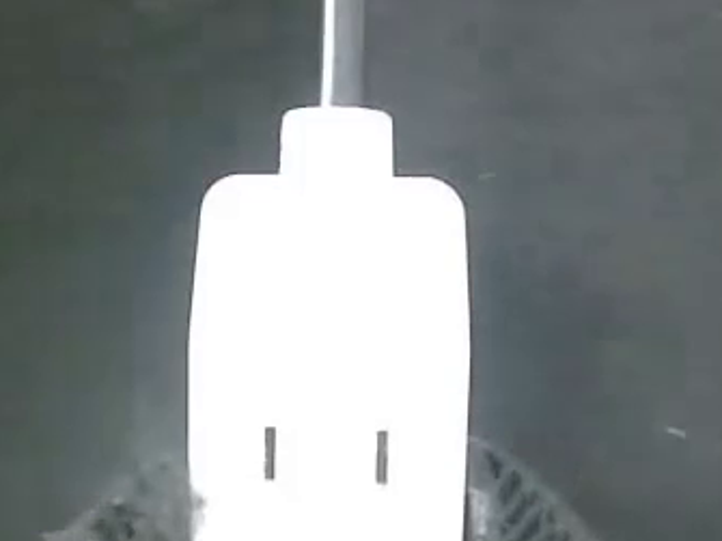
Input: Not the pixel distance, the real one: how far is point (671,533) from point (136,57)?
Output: around 12.2 cm
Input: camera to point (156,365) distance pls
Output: around 16.5 cm
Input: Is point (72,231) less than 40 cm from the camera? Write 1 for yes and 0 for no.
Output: 1
